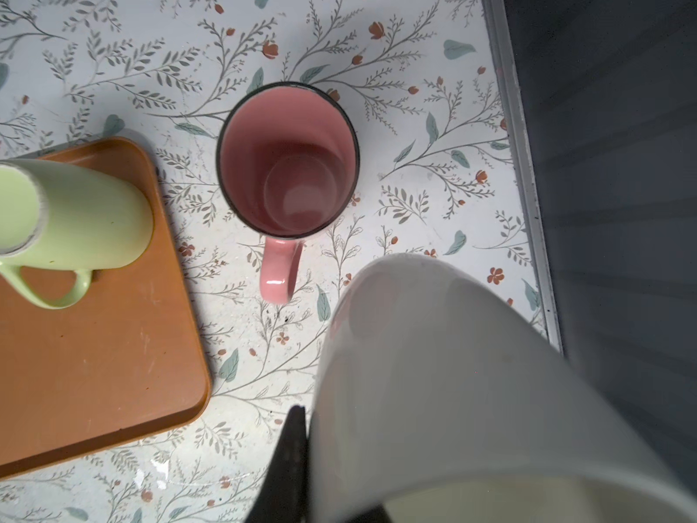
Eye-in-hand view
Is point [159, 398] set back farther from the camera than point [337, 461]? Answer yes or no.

Yes.

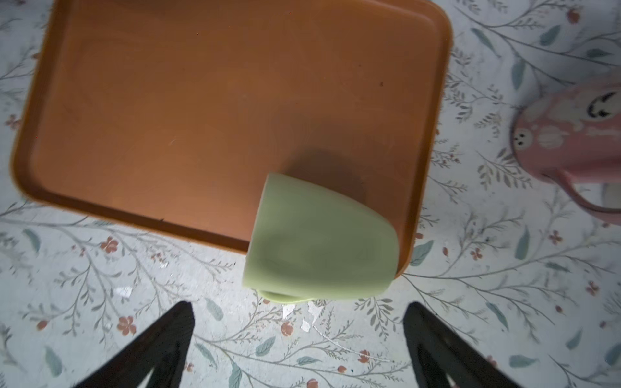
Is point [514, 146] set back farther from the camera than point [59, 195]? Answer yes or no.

Yes.

